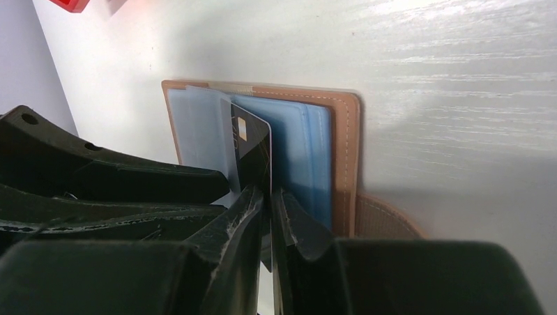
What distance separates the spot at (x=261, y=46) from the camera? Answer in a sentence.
From the viewpoint of this photo, the spot at (x=261, y=46) is 14.2 centimeters away.

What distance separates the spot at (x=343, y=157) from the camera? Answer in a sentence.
From the viewpoint of this photo, the spot at (x=343, y=157) is 12.4 centimeters away.

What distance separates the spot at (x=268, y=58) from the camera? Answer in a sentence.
From the viewpoint of this photo, the spot at (x=268, y=58) is 14.0 centimeters away.

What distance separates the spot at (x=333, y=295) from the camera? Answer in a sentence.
From the viewpoint of this photo, the spot at (x=333, y=295) is 3.8 centimeters away.

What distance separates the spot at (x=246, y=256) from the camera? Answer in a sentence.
From the viewpoint of this photo, the spot at (x=246, y=256) is 8.7 centimeters away.

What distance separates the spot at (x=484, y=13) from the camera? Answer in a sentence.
From the viewpoint of this photo, the spot at (x=484, y=13) is 7.8 centimeters away.

